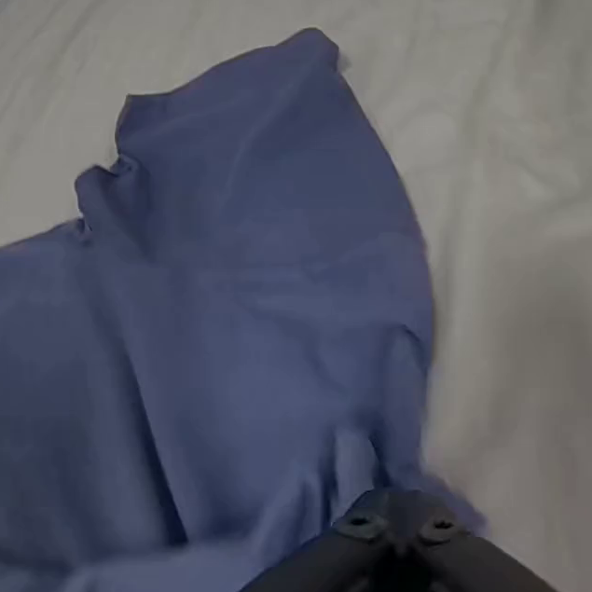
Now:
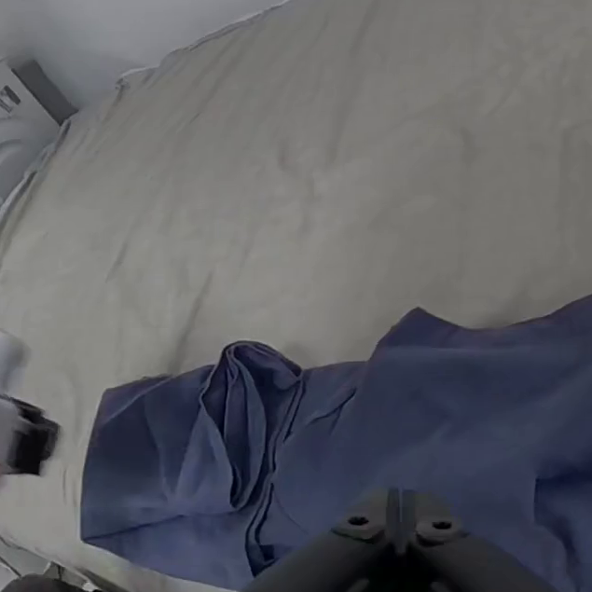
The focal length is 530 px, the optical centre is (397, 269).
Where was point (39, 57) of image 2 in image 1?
out of view
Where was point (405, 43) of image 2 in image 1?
[108, 51]
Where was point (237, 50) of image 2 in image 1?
out of view
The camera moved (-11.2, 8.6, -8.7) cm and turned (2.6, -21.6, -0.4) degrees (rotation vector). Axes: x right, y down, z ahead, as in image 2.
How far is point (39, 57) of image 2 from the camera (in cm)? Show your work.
Match in image 1: out of view, so can't triangulate
Depth ≈ 147.0 cm
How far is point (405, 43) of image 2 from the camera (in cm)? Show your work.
Match in image 1: (108, 51)
Lens distortion: too large to triangulate
Depth ≈ 63.5 cm
